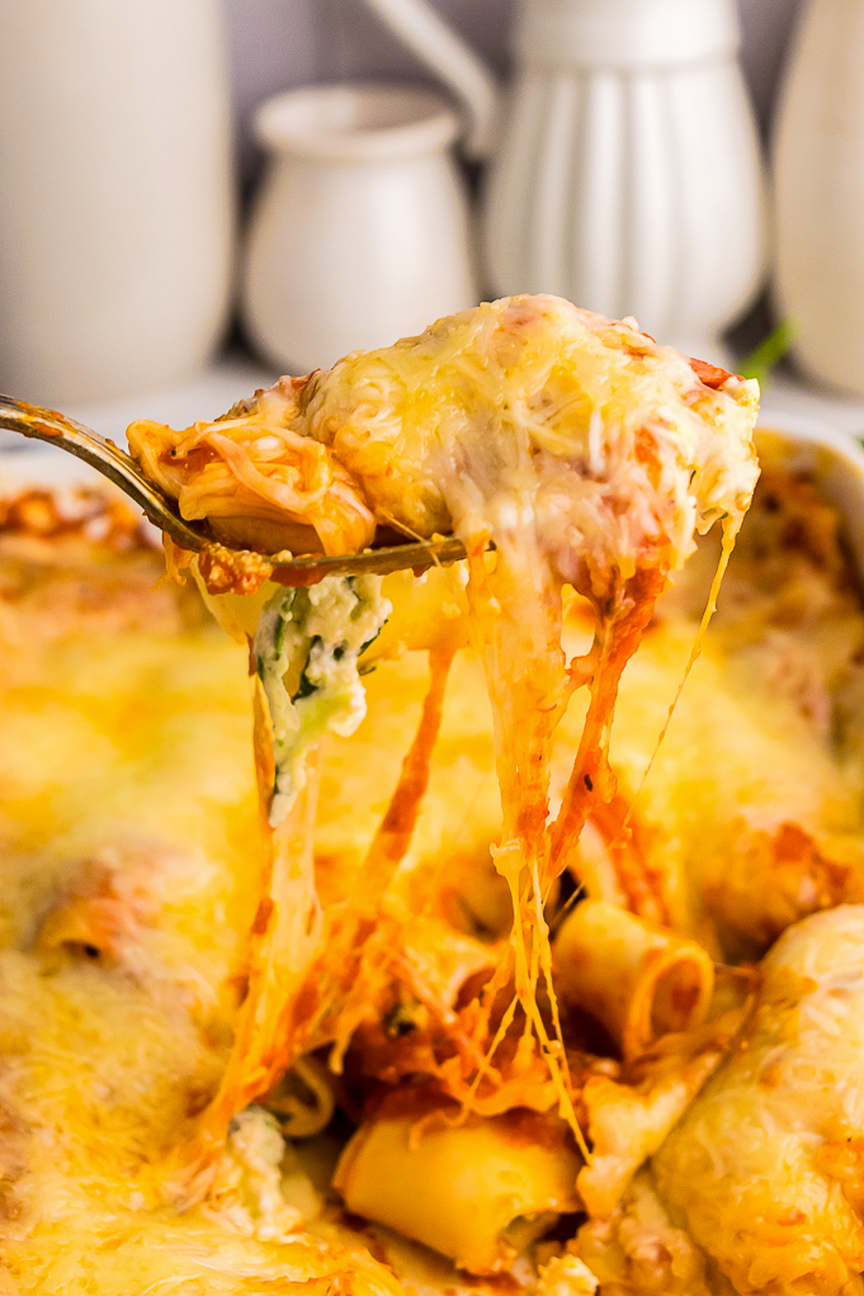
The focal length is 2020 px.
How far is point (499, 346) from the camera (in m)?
0.358
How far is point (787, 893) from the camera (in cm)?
44.3
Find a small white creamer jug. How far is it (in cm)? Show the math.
Position in the image: (354, 223)
Endpoints: (321, 363), (388, 85)
Span in pixels = √((388 - 321)² + (363 - 85)²) = 286 px
Real span ≈ 8.8 cm
Depth = focal length · real span / span in pixels = 2020 · 8.8 / 286 = 62.2 cm
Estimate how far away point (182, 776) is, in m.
0.461
